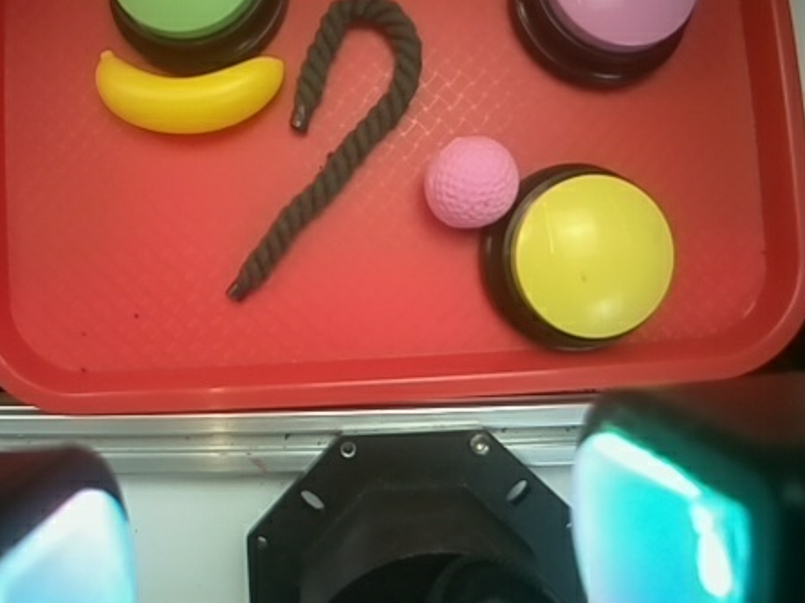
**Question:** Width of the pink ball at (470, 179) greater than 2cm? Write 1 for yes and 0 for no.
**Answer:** 1

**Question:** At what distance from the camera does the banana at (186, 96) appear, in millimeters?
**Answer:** Roughly 262mm

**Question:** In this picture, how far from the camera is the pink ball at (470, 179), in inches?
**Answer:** Roughly 10.0in

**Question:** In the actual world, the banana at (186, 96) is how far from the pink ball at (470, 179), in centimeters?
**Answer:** Roughly 13.0cm

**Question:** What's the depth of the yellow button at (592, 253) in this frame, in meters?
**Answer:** Roughly 0.253m

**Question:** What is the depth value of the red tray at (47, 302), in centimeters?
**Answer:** Roughly 28.5cm

